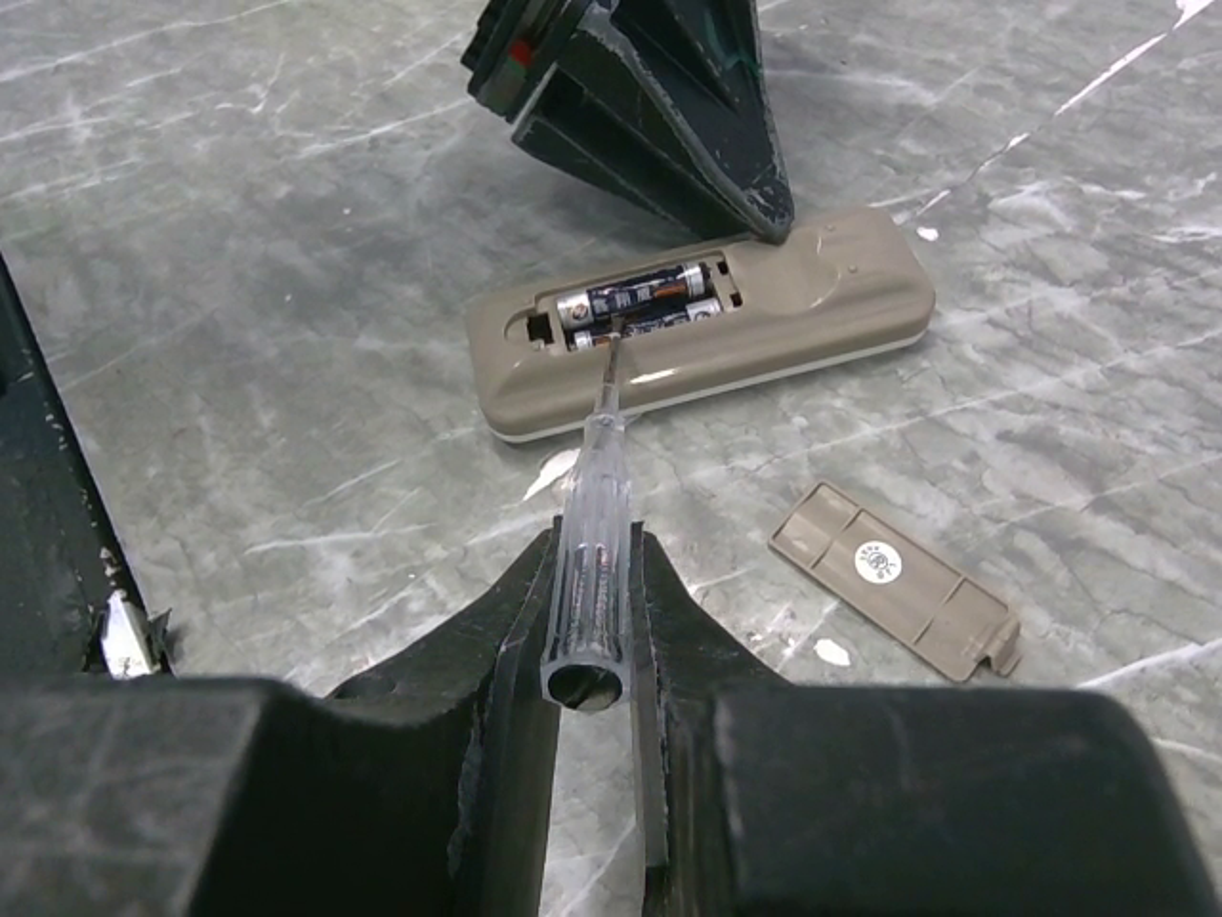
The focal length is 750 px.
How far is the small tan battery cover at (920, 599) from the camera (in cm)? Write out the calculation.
Physical size ~ 6.1 cm
Opposite edges: (797, 508), (1012, 667)
Size in the image = sqrt((1012 - 797)**2 + (667 - 508)**2) = 267 px
Depth = focal length * physical size / size in the image = 750 * 6.1 / 267 = 17.1 cm
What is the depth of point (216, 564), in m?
0.21
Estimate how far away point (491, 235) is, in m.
0.27
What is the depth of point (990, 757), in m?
0.03
